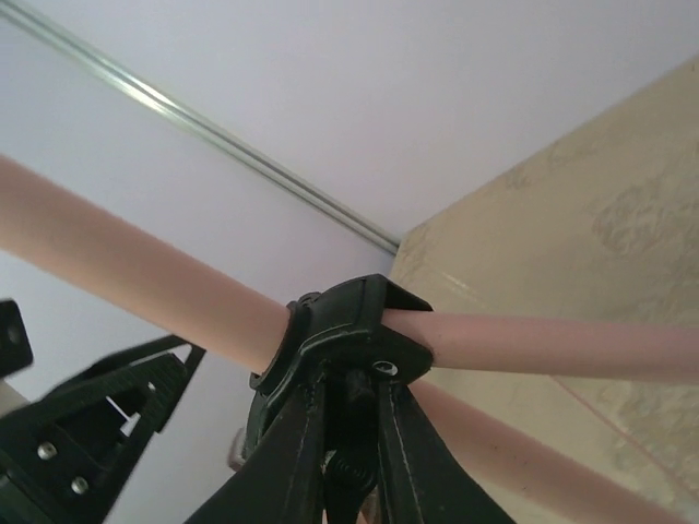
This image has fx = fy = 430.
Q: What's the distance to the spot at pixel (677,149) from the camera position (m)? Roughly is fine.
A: 0.39 meters
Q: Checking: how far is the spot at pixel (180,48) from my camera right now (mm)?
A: 663 millimeters
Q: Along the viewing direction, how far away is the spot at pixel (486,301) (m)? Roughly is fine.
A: 0.52 meters
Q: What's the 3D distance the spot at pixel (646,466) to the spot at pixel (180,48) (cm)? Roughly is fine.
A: 76 centimeters
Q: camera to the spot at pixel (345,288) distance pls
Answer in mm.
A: 103 millimeters
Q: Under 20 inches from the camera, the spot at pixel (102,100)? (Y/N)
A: N
